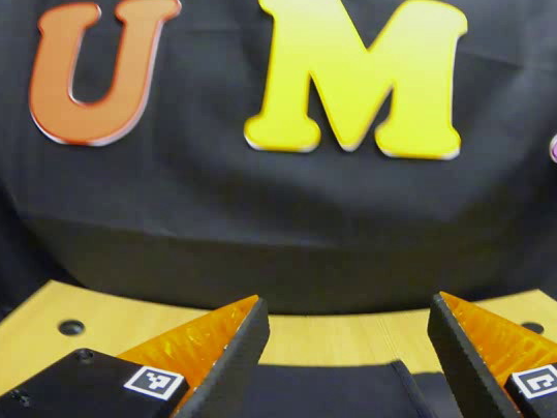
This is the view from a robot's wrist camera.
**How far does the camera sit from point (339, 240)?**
51.9 cm.

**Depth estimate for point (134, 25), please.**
42.5 cm.

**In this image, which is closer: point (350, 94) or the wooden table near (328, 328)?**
Point (350, 94).

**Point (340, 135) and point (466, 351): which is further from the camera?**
Point (340, 135).

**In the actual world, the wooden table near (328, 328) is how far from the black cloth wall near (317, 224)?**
24.0 cm.

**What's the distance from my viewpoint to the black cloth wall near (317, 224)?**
51.3 cm.

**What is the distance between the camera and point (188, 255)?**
54.0 cm.

